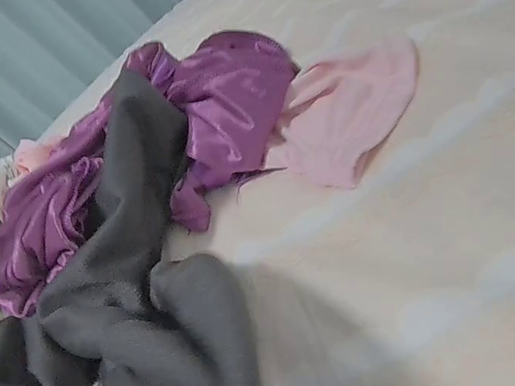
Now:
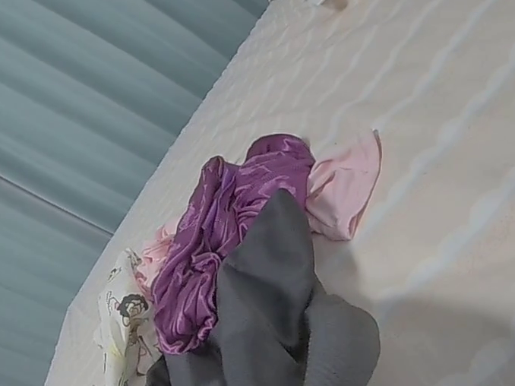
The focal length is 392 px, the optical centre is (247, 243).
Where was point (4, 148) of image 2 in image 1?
out of view
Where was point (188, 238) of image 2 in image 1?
[78, 142]
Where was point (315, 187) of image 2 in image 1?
[300, 99]
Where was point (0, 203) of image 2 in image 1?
out of view
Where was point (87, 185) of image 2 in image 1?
[10, 95]
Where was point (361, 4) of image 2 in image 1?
out of view
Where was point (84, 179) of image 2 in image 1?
[8, 88]
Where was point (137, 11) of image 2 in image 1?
out of view
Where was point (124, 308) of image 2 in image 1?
out of view
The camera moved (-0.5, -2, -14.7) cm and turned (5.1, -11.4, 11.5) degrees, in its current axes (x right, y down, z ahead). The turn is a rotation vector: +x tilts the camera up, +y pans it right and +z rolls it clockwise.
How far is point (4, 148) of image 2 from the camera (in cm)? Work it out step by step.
Match in image 1: out of view, so can't triangulate
Estimated depth ≈ 156.6 cm
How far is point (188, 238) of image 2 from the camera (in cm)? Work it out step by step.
Match in image 1: (78, 142)
Lens distortion: too large to triangulate
Estimated depth ≈ 42.7 cm
